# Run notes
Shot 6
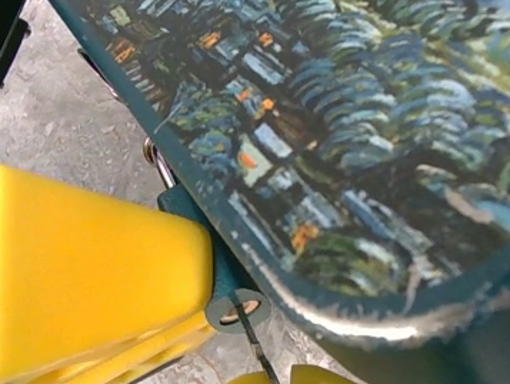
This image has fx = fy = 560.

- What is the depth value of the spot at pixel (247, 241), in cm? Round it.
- About 7 centimeters
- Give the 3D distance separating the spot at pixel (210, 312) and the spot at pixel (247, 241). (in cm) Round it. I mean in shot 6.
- About 4 centimeters
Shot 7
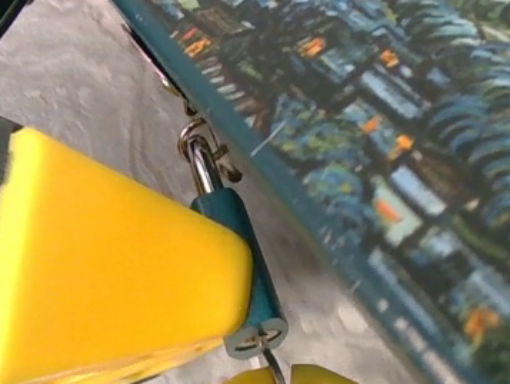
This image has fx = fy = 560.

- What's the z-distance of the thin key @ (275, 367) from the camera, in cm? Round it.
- About 10 centimeters
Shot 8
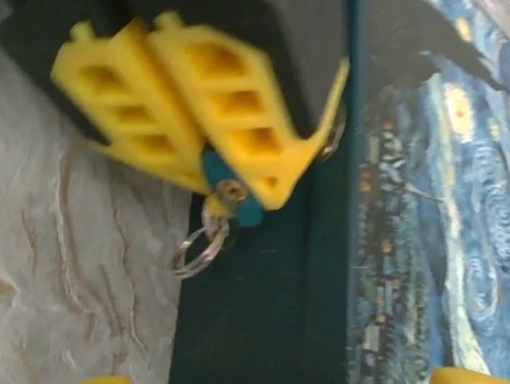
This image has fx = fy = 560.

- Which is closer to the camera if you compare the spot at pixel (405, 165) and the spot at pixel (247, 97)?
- The spot at pixel (247, 97)
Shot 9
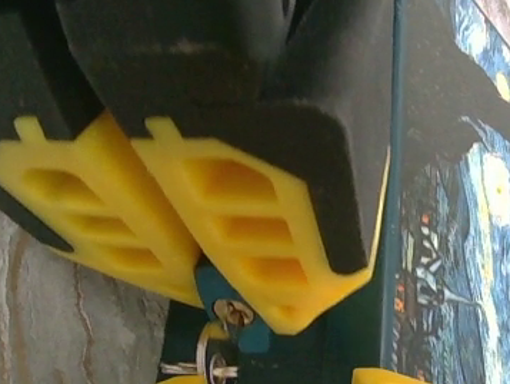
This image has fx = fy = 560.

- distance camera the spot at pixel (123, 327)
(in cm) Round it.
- About 15 centimeters
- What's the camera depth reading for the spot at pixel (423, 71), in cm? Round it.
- About 14 centimeters
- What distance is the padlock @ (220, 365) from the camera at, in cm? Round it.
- About 11 centimeters
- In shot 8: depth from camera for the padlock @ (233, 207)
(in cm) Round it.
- About 14 centimeters
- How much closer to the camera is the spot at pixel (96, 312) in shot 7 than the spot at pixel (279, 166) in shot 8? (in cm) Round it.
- 5 centimeters
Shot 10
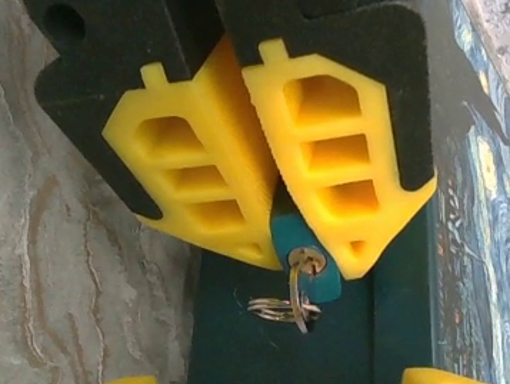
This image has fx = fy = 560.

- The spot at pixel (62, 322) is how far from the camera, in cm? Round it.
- About 16 centimeters
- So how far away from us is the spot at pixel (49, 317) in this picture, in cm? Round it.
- About 16 centimeters
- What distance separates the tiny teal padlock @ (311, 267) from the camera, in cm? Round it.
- About 12 centimeters
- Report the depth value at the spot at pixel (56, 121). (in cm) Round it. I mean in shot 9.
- About 7 centimeters
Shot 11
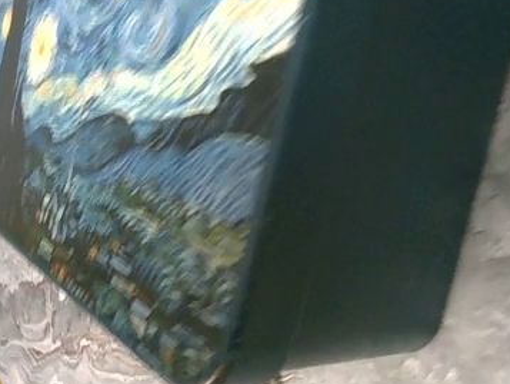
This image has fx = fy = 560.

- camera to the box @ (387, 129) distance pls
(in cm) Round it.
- About 11 centimeters
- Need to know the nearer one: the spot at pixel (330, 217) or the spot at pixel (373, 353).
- The spot at pixel (330, 217)
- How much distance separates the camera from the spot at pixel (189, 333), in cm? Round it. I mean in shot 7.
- About 8 centimeters
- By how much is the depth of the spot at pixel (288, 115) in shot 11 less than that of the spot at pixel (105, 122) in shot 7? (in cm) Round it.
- 16 centimeters
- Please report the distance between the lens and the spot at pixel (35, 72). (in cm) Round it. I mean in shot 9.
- About 6 centimeters
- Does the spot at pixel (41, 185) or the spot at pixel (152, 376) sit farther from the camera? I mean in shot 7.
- The spot at pixel (152, 376)
